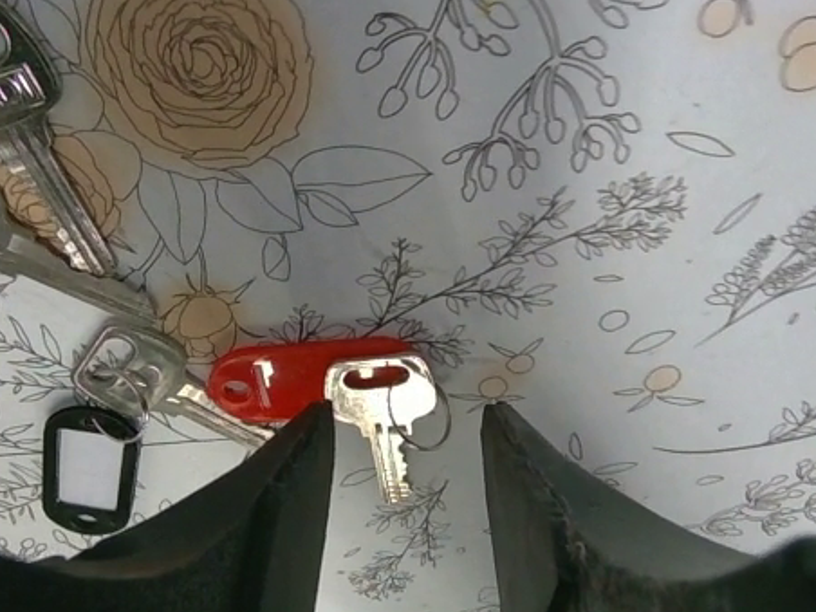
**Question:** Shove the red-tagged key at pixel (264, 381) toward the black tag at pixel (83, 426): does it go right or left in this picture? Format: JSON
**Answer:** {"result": "left"}

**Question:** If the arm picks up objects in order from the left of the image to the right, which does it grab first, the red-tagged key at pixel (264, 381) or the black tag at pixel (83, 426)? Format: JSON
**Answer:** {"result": "the black tag"}

